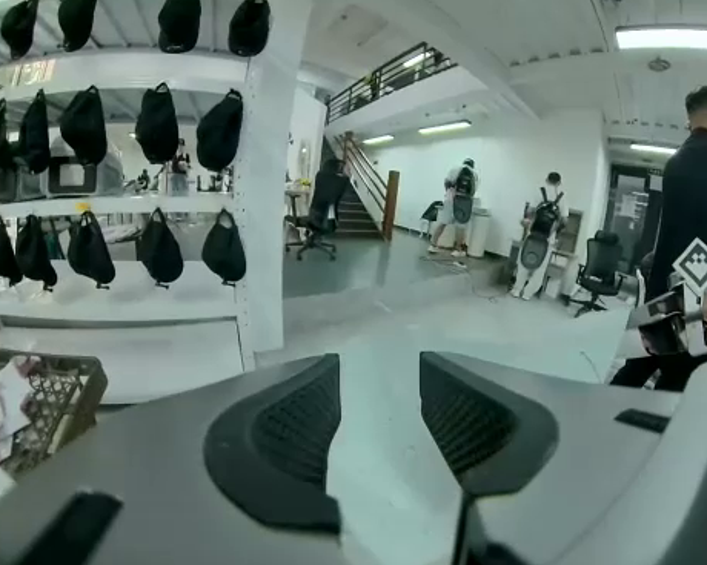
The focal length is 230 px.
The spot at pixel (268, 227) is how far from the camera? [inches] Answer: That's 51.0 inches.
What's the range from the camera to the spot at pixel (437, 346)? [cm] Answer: 177.2 centimeters or so.
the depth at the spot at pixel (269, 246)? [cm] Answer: Estimated at 134.6 centimeters.
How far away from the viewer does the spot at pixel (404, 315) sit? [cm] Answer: It's roughly 219.1 centimeters from the lens.
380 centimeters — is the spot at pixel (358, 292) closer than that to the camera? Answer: yes
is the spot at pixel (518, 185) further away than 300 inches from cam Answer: no
